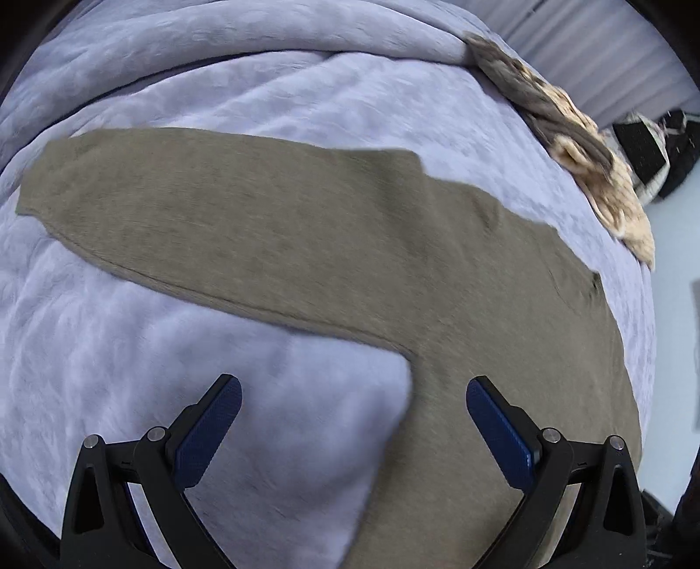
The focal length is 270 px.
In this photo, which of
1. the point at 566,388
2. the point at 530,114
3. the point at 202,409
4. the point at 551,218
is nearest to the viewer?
the point at 202,409

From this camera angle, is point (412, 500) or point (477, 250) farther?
point (477, 250)

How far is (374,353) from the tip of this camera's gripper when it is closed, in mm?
39

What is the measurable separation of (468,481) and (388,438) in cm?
8.0

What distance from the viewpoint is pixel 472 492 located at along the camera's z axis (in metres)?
0.151

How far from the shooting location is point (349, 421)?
0.494 ft

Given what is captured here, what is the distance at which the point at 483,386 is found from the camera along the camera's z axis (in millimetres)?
92

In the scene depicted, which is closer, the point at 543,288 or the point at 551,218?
the point at 543,288

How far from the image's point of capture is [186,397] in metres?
0.126

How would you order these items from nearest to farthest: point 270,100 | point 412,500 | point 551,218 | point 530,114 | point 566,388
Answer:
point 412,500
point 270,100
point 566,388
point 551,218
point 530,114

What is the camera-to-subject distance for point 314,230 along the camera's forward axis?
172mm

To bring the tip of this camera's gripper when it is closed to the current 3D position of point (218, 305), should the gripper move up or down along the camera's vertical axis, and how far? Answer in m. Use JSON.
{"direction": "up", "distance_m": 0.030}

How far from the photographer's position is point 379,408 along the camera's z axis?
0.518 ft

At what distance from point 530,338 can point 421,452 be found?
5.67 inches

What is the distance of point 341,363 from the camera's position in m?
0.160

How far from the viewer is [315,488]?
13.2 centimetres

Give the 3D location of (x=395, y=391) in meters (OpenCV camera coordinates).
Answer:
(0.028, 0.060, 0.164)

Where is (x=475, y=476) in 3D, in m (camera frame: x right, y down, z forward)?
(0.094, 0.136, 0.156)

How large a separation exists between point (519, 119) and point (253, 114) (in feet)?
1.415

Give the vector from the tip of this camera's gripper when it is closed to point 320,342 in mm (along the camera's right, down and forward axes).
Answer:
(-19, -7, 29)

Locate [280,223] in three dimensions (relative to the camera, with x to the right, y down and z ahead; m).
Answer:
(-0.047, -0.048, 0.166)

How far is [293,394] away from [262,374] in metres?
0.021

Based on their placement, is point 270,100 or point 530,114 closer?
point 270,100

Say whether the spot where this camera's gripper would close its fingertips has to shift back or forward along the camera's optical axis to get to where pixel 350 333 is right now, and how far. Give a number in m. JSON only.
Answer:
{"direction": "forward", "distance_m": 0.033}

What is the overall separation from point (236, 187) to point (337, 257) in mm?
86

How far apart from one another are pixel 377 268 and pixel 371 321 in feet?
0.118

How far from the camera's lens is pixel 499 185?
0.244 meters
